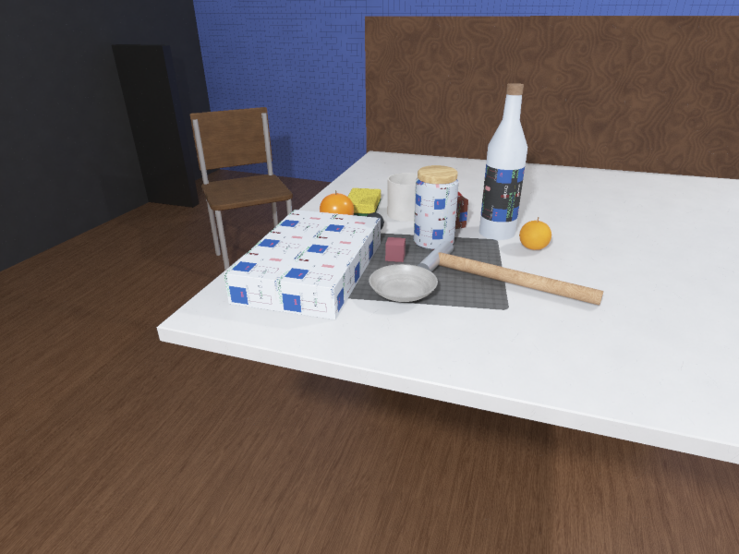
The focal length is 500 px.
Pick the farther one: the hammer at <509, 275> or the spot at pixel <629, 156>.
Options: the spot at pixel <629, 156> | the hammer at <509, 275>
=> the spot at pixel <629, 156>
Guess how far the mug at <401, 196> is from the lens.
Options: 694 mm | 435 mm | 1108 mm
=> 1108 mm
Give me the range from the camera to the bottle at <504, 171>.
Options: 2852 mm | 1993 mm | 1393 mm | 973 mm
=> 973 mm
